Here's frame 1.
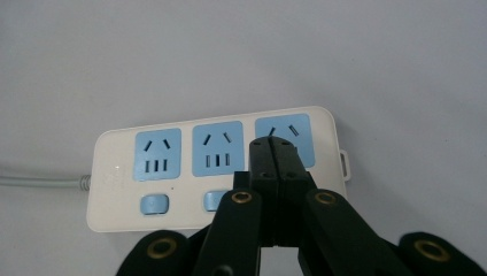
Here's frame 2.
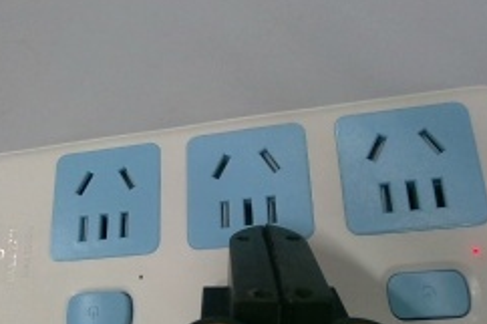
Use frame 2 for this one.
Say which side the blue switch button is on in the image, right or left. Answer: right
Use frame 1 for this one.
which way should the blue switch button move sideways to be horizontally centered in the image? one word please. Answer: right
